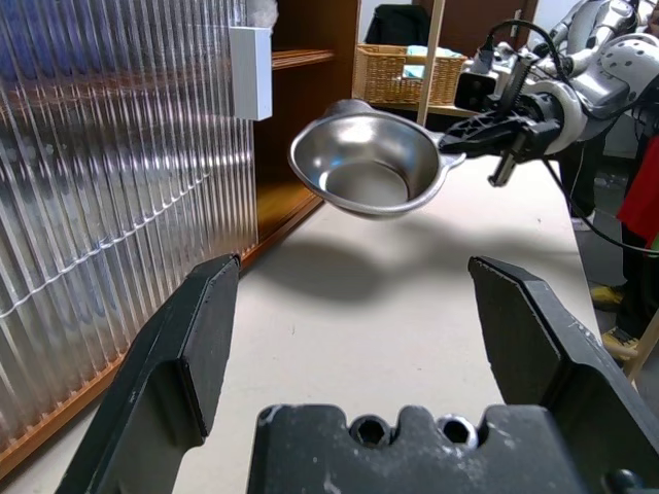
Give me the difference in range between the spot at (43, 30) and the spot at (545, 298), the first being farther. about 0.084 m
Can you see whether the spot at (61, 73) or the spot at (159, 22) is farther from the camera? the spot at (159, 22)
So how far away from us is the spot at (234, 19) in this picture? about 0.273 m
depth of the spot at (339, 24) about 0.450 m
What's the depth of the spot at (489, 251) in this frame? about 0.394 m
